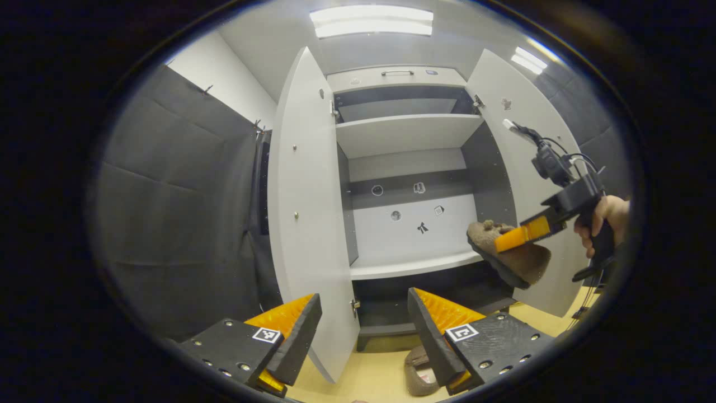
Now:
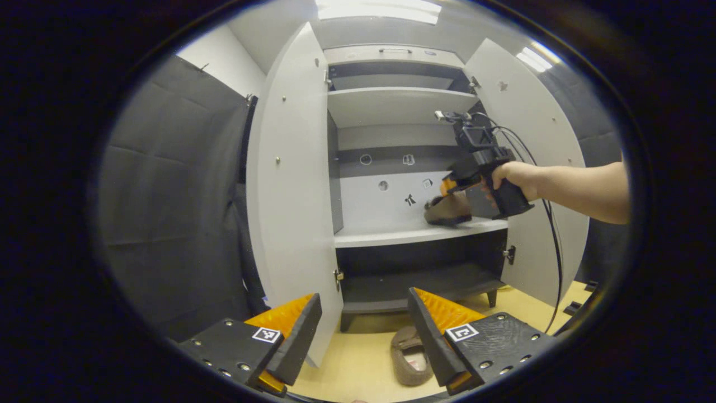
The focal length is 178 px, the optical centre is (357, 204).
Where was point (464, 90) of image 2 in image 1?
[468, 111]
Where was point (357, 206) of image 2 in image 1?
[371, 236]
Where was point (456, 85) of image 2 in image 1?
[460, 105]
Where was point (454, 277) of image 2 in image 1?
[467, 299]
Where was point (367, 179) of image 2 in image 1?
[379, 210]
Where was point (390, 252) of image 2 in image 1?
[404, 279]
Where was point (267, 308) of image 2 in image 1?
hidden
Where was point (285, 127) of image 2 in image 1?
[299, 179]
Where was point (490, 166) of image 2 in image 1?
moved
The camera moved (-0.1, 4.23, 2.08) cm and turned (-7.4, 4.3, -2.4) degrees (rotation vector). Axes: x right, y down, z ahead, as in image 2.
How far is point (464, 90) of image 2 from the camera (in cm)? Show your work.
Match in image 1: (468, 111)
Lens distortion: too large to triangulate
Depth ≈ 46.3 cm
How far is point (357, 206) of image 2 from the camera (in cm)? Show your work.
Match in image 1: (371, 236)
Lens distortion: small
Without the rotation = (371, 236) rotated by (7.4, -4.3, 2.4) degrees = (357, 213)
Shift in y = 213 - 206 = 7 px, too small to triangulate
Depth ≈ 66.9 cm
